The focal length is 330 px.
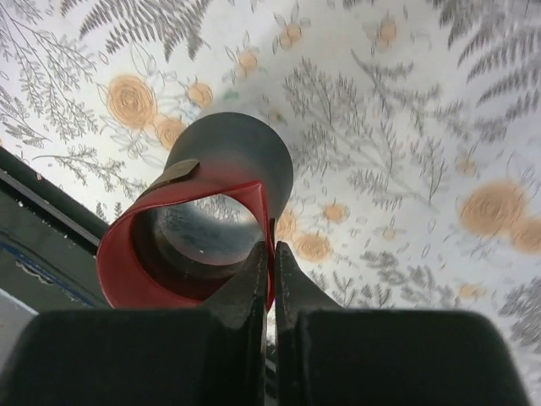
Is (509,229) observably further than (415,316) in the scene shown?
Yes

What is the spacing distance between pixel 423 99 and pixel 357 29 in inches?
2.56

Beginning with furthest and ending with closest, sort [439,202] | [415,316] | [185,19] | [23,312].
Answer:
[23,312] > [439,202] > [185,19] > [415,316]

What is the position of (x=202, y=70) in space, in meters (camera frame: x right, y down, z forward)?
(-0.052, -0.099, 0.239)

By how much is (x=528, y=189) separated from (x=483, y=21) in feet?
0.405

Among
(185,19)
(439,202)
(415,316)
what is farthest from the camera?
(439,202)

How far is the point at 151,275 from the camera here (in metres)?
0.161

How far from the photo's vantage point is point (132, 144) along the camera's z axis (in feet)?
0.890

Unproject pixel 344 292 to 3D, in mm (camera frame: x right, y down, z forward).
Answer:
(65, 78, 303)

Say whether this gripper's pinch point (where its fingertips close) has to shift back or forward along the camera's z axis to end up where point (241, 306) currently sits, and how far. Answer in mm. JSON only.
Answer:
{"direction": "back", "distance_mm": 73}

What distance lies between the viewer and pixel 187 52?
0.772 feet

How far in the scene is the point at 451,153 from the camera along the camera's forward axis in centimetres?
23.8

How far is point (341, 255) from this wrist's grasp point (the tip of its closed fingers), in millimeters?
153

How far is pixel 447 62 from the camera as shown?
21.5cm

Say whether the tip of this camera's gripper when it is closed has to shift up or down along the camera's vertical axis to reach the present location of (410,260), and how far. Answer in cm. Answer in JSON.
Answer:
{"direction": "down", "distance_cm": 2.6}

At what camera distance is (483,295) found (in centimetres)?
28.4

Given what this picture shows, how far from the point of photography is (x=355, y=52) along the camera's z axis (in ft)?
0.723

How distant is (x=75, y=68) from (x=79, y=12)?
0.040 m

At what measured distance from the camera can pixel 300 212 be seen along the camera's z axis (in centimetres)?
27.6

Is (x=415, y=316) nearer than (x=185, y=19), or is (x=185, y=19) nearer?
(x=415, y=316)

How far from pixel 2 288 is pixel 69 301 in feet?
0.267

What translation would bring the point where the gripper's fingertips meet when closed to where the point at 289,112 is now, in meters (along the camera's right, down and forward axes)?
(0.013, -0.089, 0.094)

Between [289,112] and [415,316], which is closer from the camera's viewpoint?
[415,316]

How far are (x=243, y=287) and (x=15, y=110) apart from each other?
0.295m

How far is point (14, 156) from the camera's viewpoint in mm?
296

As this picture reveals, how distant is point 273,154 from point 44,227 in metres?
0.249

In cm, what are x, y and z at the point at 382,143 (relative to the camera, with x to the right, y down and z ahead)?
(8.0, -4.6, 24.3)
